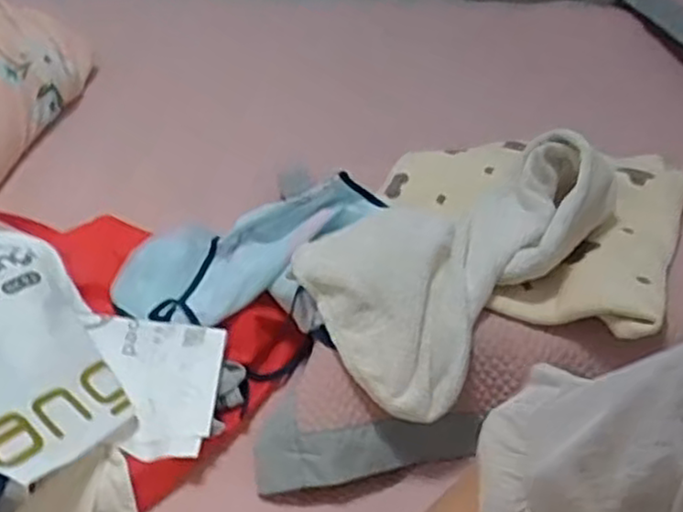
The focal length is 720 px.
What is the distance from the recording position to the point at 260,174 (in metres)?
1.57

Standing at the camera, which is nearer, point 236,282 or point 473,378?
point 473,378

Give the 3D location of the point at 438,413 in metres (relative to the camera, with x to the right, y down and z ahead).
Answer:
(0.087, 0.142, 0.648)

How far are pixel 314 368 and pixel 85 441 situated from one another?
0.21 metres

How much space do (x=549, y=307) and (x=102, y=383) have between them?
0.42 meters

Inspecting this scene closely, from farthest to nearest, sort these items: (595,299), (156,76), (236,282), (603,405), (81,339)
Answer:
1. (156,76)
2. (236,282)
3. (81,339)
4. (595,299)
5. (603,405)

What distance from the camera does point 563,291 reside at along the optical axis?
66.9 centimetres

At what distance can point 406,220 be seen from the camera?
2.432 feet

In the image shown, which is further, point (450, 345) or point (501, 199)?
point (501, 199)

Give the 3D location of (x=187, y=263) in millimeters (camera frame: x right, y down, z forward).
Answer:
(-176, 9, 821)

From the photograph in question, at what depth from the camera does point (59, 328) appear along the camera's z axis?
2.269 feet

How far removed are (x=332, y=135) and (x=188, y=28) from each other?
1.140 ft

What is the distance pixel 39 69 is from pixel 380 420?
72.7cm

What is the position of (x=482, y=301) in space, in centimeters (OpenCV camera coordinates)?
(13.1, 4.2, 67.2)

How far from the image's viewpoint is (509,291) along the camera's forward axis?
0.69 metres

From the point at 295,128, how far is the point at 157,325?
2.619ft

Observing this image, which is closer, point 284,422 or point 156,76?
point 284,422

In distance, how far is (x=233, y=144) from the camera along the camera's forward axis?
153.0 centimetres

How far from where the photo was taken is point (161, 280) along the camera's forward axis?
0.83 metres

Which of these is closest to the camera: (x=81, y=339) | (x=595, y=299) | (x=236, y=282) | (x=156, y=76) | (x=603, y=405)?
(x=603, y=405)

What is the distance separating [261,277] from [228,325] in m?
0.06

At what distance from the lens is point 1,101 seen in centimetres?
95.8

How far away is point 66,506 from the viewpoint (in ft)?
2.00
